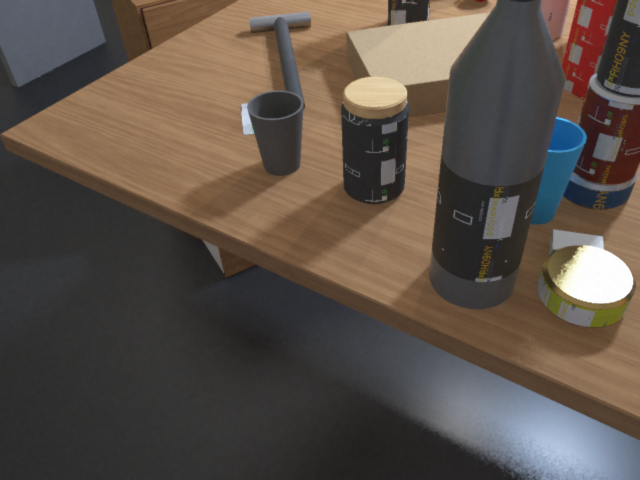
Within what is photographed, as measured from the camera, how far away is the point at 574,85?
88.3 cm

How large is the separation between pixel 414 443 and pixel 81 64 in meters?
2.449

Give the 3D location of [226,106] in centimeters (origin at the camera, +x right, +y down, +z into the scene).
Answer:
(-14.2, -20.2, 91.9)

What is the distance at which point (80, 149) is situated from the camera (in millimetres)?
853

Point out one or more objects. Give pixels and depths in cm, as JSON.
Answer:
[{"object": "can", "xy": [586, 286], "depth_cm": 57.2}, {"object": "hammer", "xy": [284, 43], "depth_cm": 100.9}]

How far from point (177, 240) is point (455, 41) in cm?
128.1

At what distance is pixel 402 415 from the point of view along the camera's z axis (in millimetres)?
1467

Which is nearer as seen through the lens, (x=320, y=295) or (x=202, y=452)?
(x=202, y=452)

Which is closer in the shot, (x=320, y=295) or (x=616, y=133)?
(x=616, y=133)

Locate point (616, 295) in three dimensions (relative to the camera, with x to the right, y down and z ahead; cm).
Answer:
(27.5, 5.1, 56.2)

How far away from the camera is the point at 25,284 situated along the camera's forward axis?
186.0cm

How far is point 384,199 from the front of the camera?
0.721m

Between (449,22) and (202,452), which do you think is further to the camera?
(202,452)

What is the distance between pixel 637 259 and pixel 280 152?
421 millimetres

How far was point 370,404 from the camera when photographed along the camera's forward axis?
1.493 meters

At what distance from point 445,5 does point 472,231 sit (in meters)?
0.761

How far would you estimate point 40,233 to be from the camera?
6.671ft

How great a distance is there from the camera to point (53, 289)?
1838 millimetres
